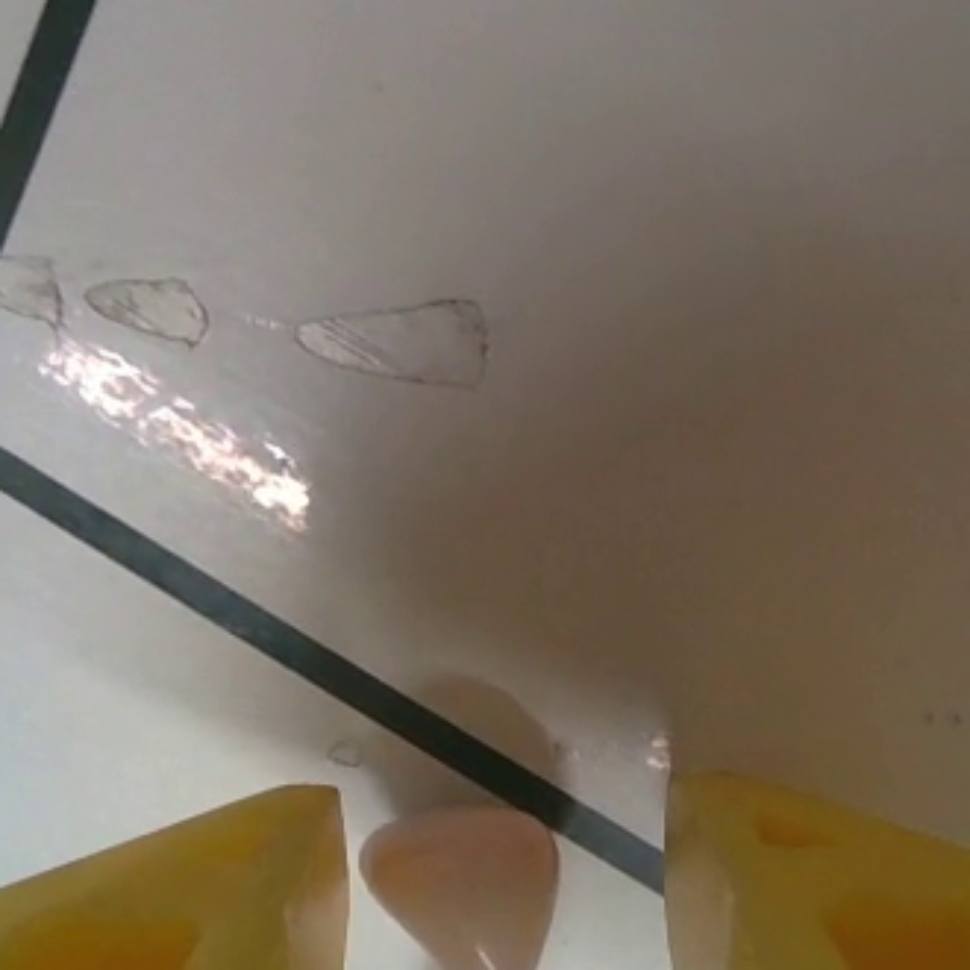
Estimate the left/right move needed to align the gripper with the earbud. 0.3 centimetres to the left
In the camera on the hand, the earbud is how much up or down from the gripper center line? 0.3 centimetres down
